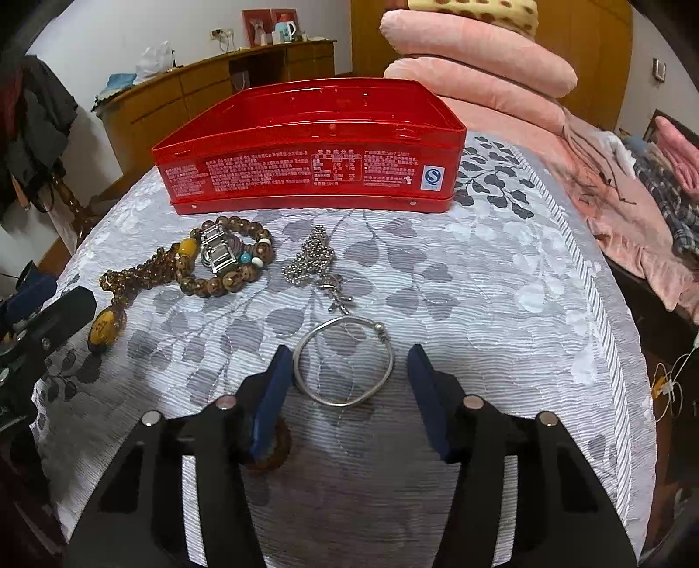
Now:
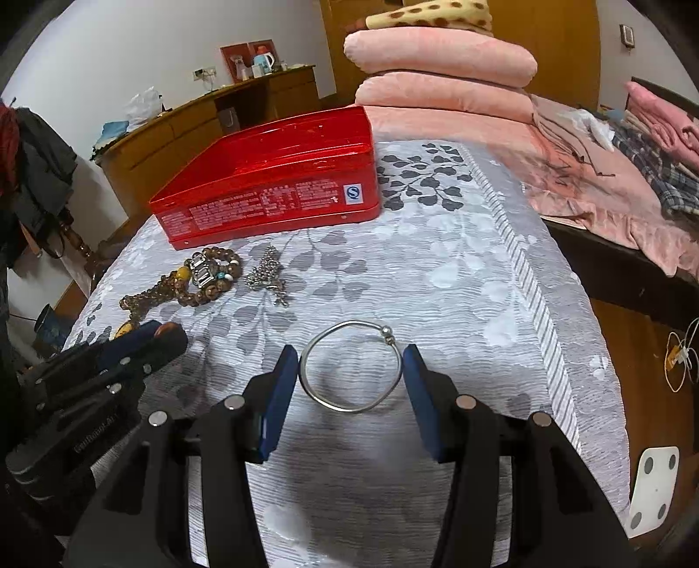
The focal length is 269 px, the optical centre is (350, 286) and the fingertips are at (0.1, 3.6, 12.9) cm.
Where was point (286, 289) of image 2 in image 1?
[344, 290]
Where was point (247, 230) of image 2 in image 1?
[279, 200]
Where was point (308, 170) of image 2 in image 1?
[386, 136]
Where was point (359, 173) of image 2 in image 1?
[447, 154]
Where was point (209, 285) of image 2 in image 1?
[229, 271]
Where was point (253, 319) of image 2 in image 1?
[298, 330]
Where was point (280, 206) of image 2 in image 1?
[335, 176]
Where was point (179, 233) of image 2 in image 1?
[187, 193]
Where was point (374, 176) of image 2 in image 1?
[457, 161]
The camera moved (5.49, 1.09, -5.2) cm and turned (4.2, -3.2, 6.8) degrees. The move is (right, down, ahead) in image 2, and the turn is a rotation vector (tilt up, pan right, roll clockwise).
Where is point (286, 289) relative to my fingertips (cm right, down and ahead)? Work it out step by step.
In image 1: (344, 290)
Lens distortion: small
Without the rotation = (344, 290) rotated by (-4.2, 3.2, -6.8) degrees = (361, 310)
Disparity in x = 361 − 286 = 75 px
Pixels from centre = 361 − 350 = 11 px
Depth = (focal length × move right − pixels from centre × move ahead) / disparity = (269 × 5.49 − 11 × (-5.2)) / 75 = (1476.81 − (-57.2)) / 75 = 1534.01 / 75 = 20.5 cm
Right of the camera = (x − centre x) × depth / focal length = (286 − 350) × 20.5 / 269 = -4.9 cm
Down from the camera = (y − centre y) × depth / focal length = (289 − 286) × 20.5 / 269 = 0.2 cm
Offset = (right, down, depth) − fingertips = (-4.9, 0.2, 20.5) − (0.1, 3.6, 12.9) = (-5.0, -3.4, 7.6) cm
Is that point where the fingertips would close? no
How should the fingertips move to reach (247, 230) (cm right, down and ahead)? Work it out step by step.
In image 1: (279, 200)
Lens distortion: too large to triangulate
Depth ≈ 25.0 cm
Right of the camera ≈ -10.3 cm
Down from the camera ≈ -5.5 cm
Offset = (right, down, depth) − fingertips = (-10.3, -5.5, 25.0) − (0.1, 3.6, 12.9) = (-10.4, -9.1, 12.1) cm
Is that point where the fingertips would close? no
